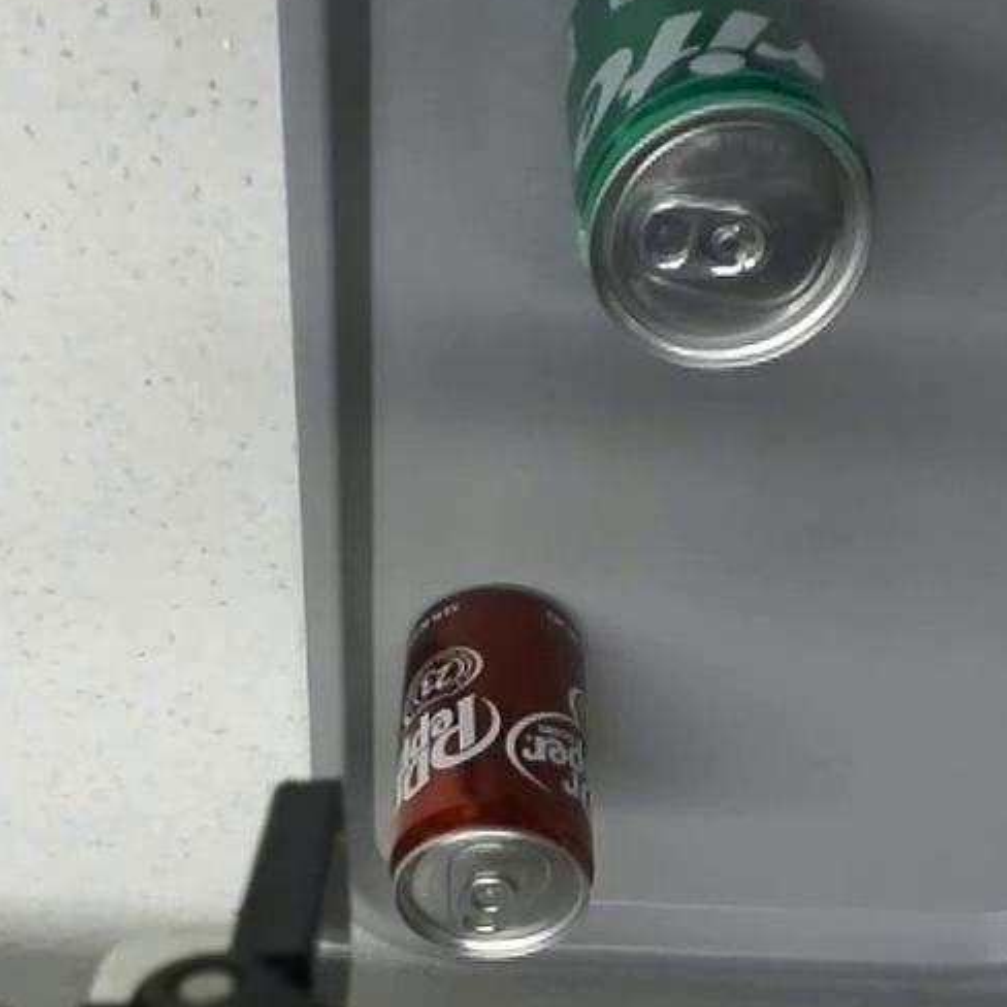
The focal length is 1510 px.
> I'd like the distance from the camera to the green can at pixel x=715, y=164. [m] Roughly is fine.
0.28 m
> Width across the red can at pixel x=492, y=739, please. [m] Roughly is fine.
0.05 m
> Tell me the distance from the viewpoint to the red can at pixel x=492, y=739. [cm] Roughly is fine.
42 cm
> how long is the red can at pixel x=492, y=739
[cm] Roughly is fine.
11 cm
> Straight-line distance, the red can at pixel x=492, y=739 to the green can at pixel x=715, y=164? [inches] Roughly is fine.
7 in
